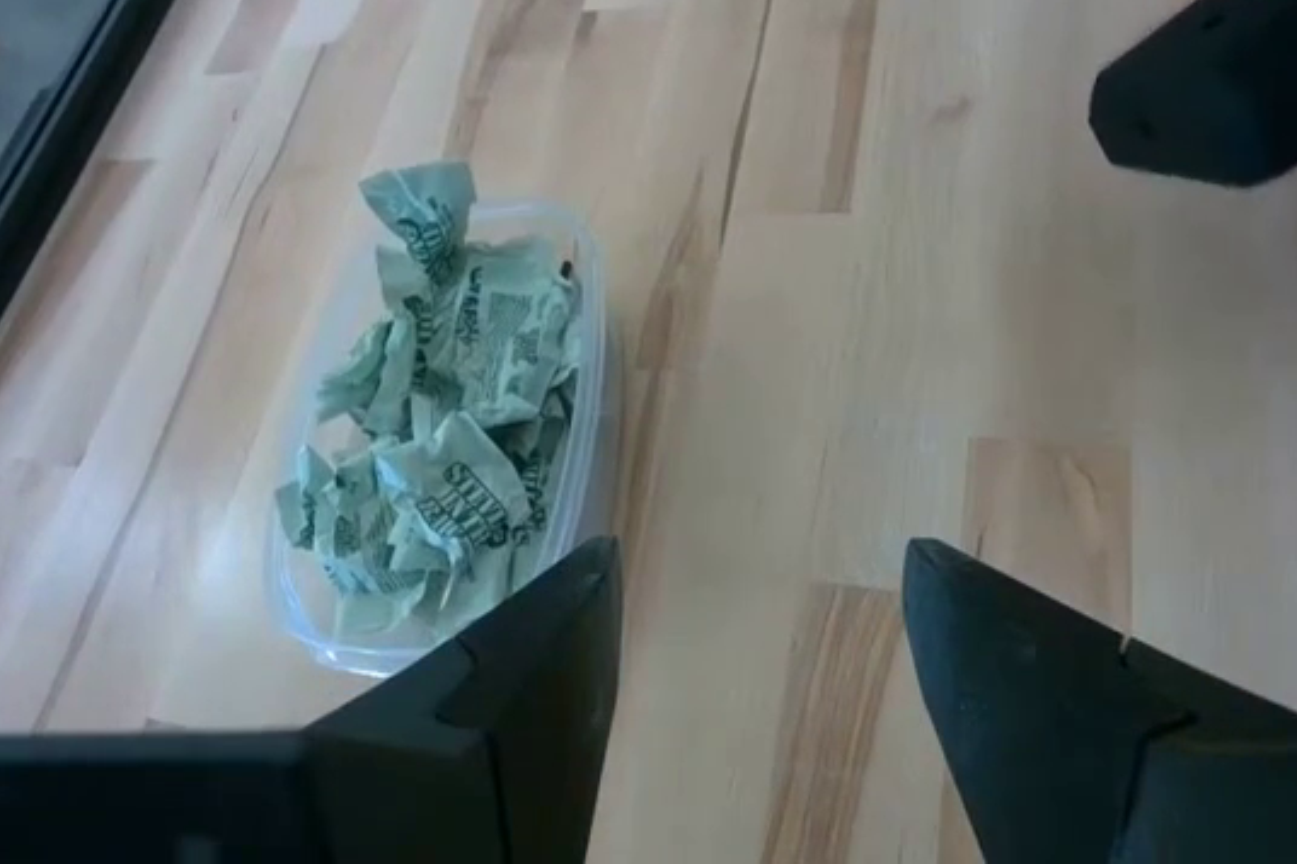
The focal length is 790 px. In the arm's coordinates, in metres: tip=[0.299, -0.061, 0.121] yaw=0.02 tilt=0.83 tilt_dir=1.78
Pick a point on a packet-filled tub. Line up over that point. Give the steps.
Packet-filled tub: pixel (366, 654)
Going straight down, the gripper lands at: (820, 695)
Error right in the image: about -0.116 m
Error up in the image: about 0.008 m
Image right, in the arm's axes = (cos(yaw), sin(yaw)) = (cos(0.02), sin(0.02)) = (1.000, 0.020)
Image up, in the arm's axes = (-sin(yaw), cos(yaw)) = (-0.020, 1.000)
Move = error right * image right + error up * image up = -0.116 * (1.000, 0.020) + 0.008 * (-0.020, 1.000) = (-0.116, 0.006) m
Goal = tip + move = (0.299, -0.061) + (-0.116, 0.006) = (0.183, -0.055) m
Distance to move = sqrt((-0.116)^2 + 0.006^2) = 0.116 m
Already lined up (within 0.02 m)? 0.116 >= 0.02, so no
